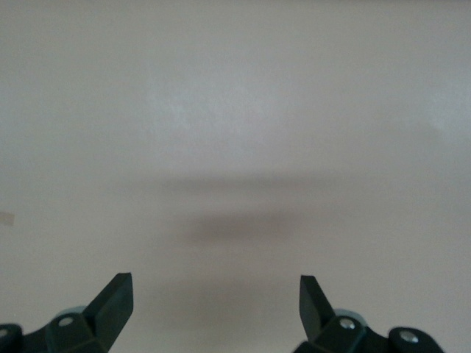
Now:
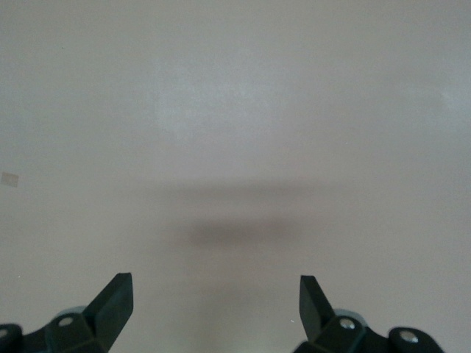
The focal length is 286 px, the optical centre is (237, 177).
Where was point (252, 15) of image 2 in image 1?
[247, 54]
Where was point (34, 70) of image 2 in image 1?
[31, 110]
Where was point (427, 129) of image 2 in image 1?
[423, 163]
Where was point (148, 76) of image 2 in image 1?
[144, 115]
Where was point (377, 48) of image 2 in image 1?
[372, 84]
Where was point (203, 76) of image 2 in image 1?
[199, 114]
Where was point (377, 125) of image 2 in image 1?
[373, 159]
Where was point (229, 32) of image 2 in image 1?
[224, 71]
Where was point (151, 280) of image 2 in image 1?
[148, 316]
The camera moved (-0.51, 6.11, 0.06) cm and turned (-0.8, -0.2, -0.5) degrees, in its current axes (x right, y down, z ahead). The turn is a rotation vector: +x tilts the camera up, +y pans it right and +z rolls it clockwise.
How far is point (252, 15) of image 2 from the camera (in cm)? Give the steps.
Match in image 1: (247, 54)
Lens distortion: small
Corrected for the turn = (247, 54) rotated by (0.8, 0.2, 0.5) degrees = (249, 49)
Shift in y = 49 − 15 = 34 px
Pixels from centre = 49 − 177 = -128 px
Depth = (focal length × move down − pixels from centre × move ahead) / shift = (286 × 6.11 − (-128) × 0.06) / 34 = (1747.46 − (-7.68)) / 34 = 1755.14 / 34 = 51.6 cm
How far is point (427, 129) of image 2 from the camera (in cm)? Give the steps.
Match in image 1: (423, 163)
Lens distortion: small
Corrected for the turn = (423, 163) rotated by (0.8, 0.2, 0.5) degrees = (425, 161)
Shift in y = 161 − 129 = 32 px
Pixels from centre = 161 − 177 = -16 px
Depth = (focal length × move down − pixels from centre × move ahead) / shift = (286 × 6.11 − (-16) × 0.06) / 32 = (1747.46 − (-0.96)) / 32 = 1748.42 / 32 = 54.6 cm
